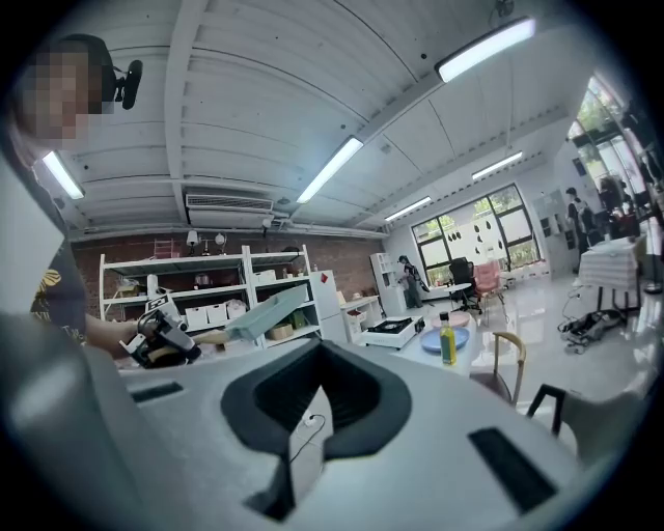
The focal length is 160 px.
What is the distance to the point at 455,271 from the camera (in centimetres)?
303.0

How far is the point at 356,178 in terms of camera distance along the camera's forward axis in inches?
106.92

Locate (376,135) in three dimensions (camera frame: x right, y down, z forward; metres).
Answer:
(0.568, -1.531, 1.488)

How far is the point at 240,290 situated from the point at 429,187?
4876mm

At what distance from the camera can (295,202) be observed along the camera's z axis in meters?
3.04

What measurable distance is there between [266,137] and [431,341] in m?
2.47

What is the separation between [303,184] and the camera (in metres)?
2.57

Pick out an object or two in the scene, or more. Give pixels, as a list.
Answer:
- pan (273,312)

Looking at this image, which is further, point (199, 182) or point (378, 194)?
point (378, 194)

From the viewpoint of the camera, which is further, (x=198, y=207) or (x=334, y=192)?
(x=334, y=192)

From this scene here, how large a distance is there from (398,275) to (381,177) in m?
3.69

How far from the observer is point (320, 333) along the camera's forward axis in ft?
8.81

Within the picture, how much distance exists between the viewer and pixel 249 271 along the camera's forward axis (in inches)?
85.27

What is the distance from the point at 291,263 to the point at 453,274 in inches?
148.00

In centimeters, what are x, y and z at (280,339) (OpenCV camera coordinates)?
(-70.0, 110.4, 215.8)

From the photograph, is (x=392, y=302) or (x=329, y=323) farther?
(x=392, y=302)

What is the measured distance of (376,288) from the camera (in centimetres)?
504.1

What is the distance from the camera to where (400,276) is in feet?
17.50
